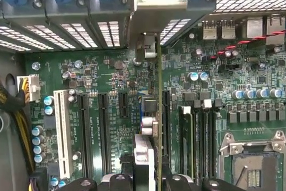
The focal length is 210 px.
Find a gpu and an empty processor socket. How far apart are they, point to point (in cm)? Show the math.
Gpu: at (144, 173), depth ≈ 12.2 cm
Empty processor socket: at (251, 163), depth ≈ 21.9 cm
Difference across the image ≈ 12.2 cm
Depth difference = 21.9 - 12.2 = 9.7 cm
Distance = sqrt(difference across the image^2 + depth difference^2) = sqrt(12.2^2 + 9.7^2) = 15.6 cm
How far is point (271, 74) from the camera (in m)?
0.215
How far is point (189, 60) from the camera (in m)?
0.211
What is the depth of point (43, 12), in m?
0.099
